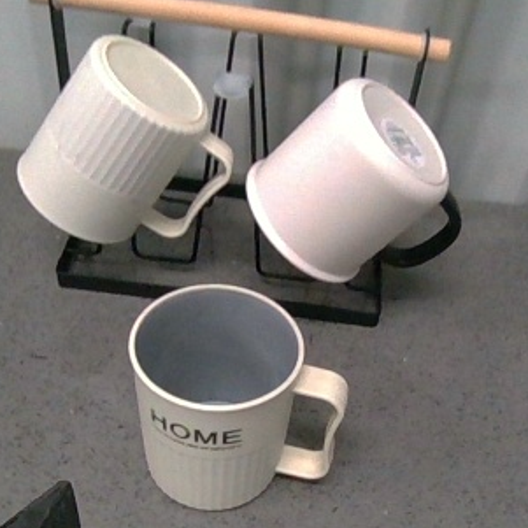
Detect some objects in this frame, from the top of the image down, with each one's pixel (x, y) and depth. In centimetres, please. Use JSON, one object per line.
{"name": "white mug", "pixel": [128, 116], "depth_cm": 36.9}
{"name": "white mug", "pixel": [363, 165], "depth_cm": 37.3}
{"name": "white mug", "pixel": [220, 369], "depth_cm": 40.3}

